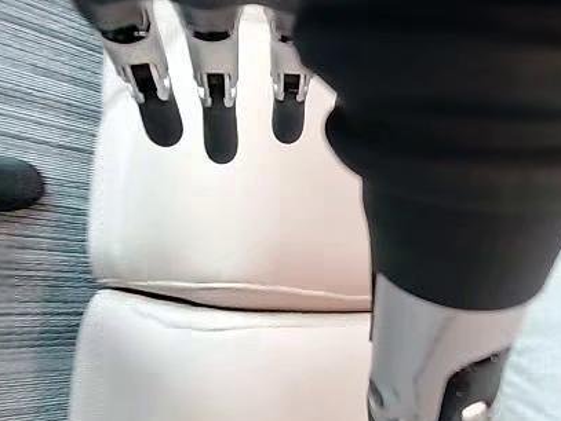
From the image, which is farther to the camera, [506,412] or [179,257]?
[506,412]

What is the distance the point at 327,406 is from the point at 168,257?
149 millimetres

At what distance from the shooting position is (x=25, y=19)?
0.558 meters

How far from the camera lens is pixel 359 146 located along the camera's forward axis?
6.1 cm

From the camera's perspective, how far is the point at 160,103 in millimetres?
162

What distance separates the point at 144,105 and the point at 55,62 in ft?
1.652

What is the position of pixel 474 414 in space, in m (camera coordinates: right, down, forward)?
(0.038, 0.040, 0.079)

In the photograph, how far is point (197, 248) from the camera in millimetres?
285

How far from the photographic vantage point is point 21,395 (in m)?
0.505

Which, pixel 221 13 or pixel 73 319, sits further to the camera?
pixel 73 319

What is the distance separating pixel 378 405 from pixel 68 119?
1.973 ft

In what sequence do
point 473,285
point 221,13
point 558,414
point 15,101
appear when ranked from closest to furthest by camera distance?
point 473,285 → point 221,13 → point 558,414 → point 15,101

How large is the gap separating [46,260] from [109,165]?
0.212 m

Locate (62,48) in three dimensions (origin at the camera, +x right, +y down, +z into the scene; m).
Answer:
(-0.291, -0.216, 0.580)

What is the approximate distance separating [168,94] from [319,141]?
140 mm

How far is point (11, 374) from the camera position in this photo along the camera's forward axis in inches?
19.82

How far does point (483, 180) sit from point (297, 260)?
0.219 metres

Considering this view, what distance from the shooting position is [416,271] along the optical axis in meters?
0.063

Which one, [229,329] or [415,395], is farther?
[229,329]

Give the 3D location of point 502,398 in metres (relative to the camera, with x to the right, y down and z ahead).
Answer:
(0.209, 0.177, 0.383)

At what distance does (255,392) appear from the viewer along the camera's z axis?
0.253 meters

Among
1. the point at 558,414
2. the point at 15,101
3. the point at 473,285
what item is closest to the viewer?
the point at 473,285

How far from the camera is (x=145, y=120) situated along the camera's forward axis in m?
0.170
